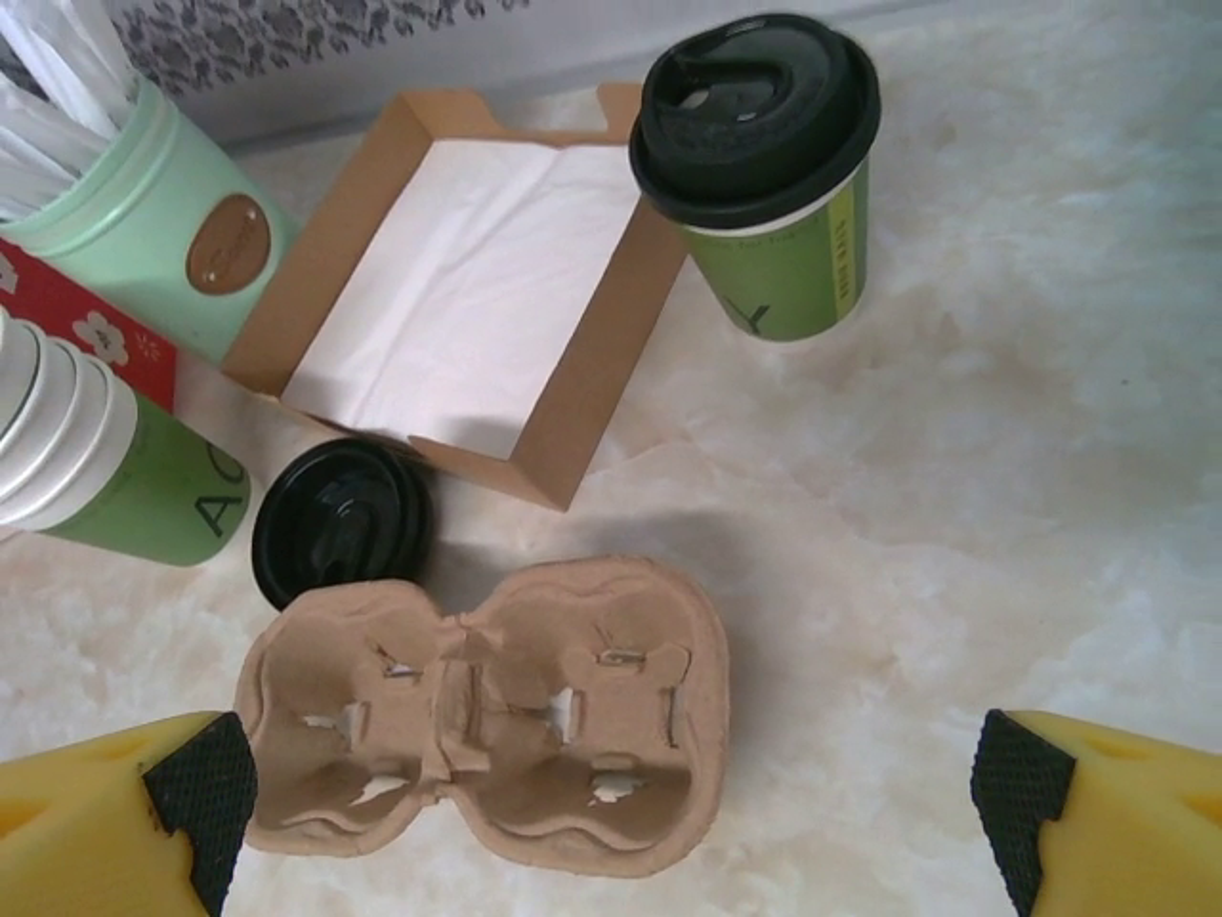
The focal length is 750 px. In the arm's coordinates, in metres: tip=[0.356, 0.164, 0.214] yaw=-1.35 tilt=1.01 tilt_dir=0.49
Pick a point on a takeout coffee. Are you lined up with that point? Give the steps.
Takeout coffee: at (755, 191)
Going straight down, the gripper lands at: (834, 830)
Gap right in the image ≈ 0.015 m, after correcting for the viewing angle (in raw pixels, the point is left of the landing spot)
Gap up in the image ≈ 0.183 m
Image right, in the arm's axes = (cos(yaw), sin(yaw)) = (cos(-1.35), sin(-1.35)) = (0.219, -0.976)
Image up, in the arm's axes = (-sin(yaw), cos(yaw)) = (0.976, 0.219)
Move = gap right × image right + gap up × image up = 0.015 × (0.219, -0.976) + 0.183 × (0.976, 0.219) = (0.182, 0.025) m
Goal = tip + move = (0.356, 0.164) + (0.182, 0.025) = (0.538, 0.189) m
Length of the move = √(0.182² + 0.025²) = 0.184 m
Lined up (within 0.02 m)? 0.184 ≥ 0.02, so no
